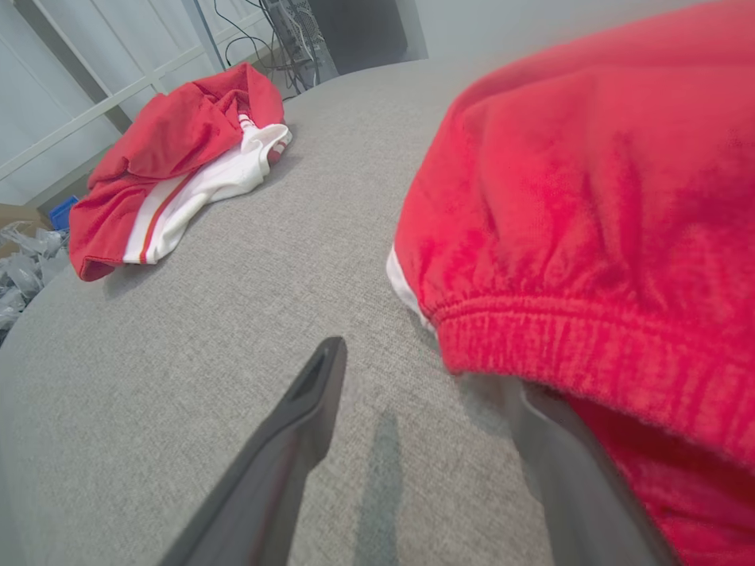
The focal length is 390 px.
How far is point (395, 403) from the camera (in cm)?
12.4
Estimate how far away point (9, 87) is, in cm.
143.9
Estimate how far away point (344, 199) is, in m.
0.213
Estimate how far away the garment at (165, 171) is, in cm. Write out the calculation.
Real size: about 17.8 cm
Edge pixels: (70, 244), (275, 88)
Size in the image = sqrt((275 - 70)^2 + (244 - 88)^2) = 258 px
Depth = focal length * real size / size in the image = 390 * 17.8 / 258 = 26.9 cm
